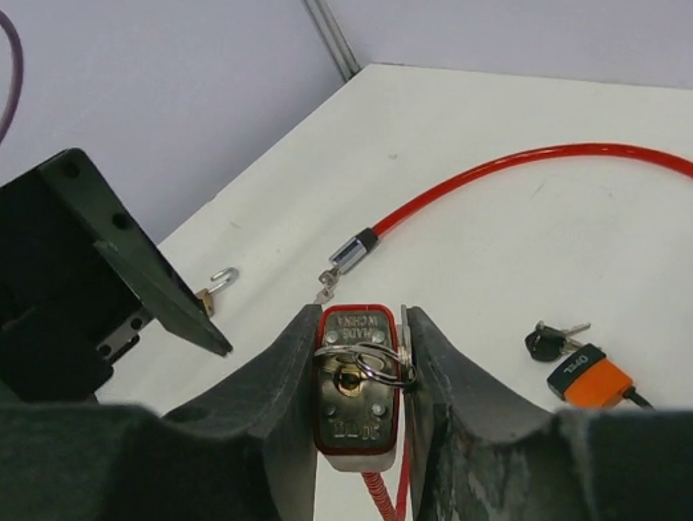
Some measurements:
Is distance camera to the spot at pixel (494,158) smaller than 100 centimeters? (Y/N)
Y.

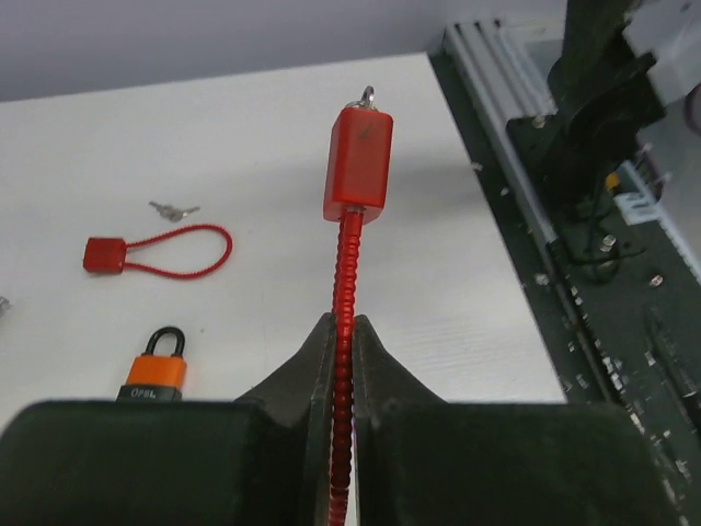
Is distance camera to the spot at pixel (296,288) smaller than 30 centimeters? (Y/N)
N.

